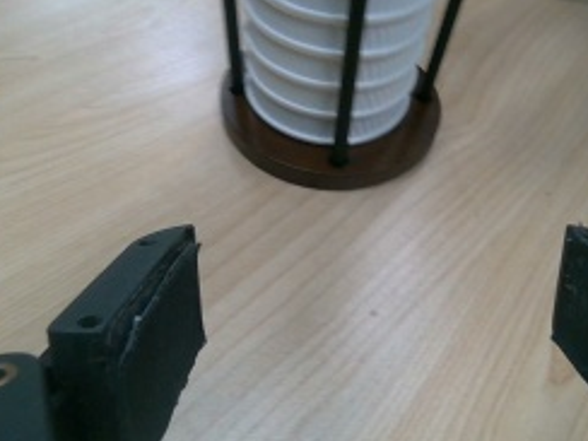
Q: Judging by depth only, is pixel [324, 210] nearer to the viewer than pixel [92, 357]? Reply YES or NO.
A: NO.
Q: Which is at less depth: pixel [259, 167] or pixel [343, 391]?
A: Between pixel [259, 167] and pixel [343, 391], the lens is nearest to pixel [343, 391].
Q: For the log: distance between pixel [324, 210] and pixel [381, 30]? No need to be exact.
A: The 3D distance between pixel [324, 210] and pixel [381, 30] comes to 76 millimeters.
